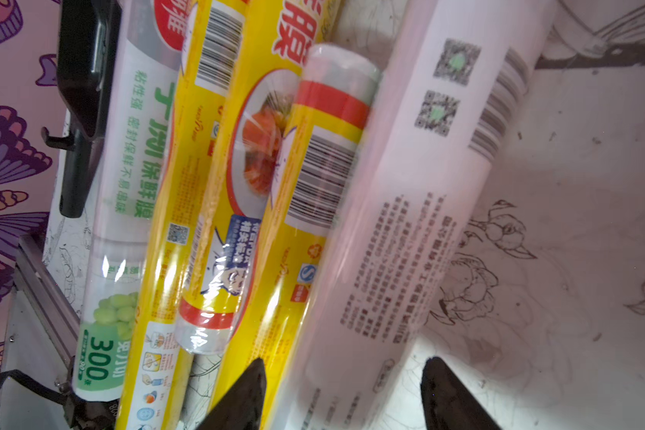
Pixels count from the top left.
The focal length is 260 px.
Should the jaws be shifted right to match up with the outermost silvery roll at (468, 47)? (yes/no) yes
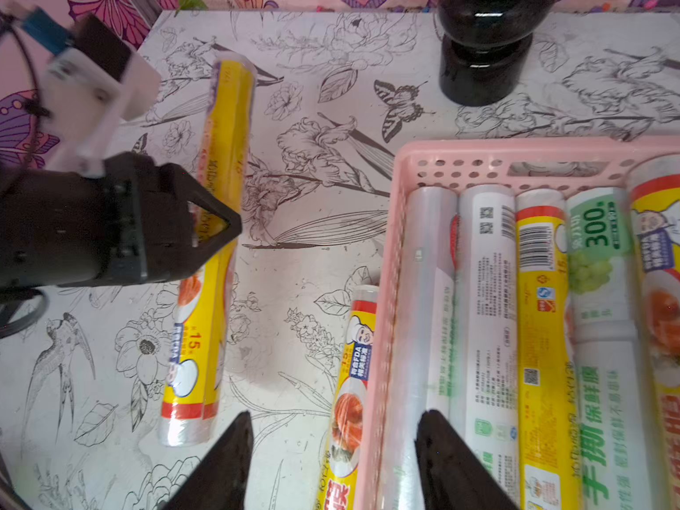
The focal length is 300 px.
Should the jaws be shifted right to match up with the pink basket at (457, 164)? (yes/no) yes
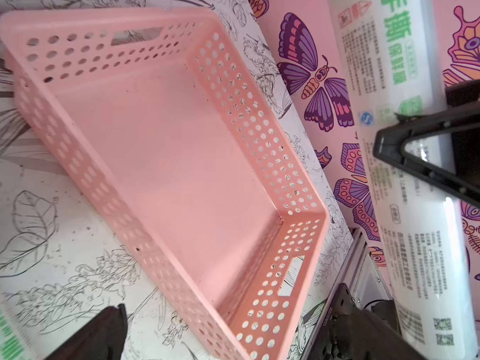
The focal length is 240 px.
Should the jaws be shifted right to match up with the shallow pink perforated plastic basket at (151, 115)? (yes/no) no
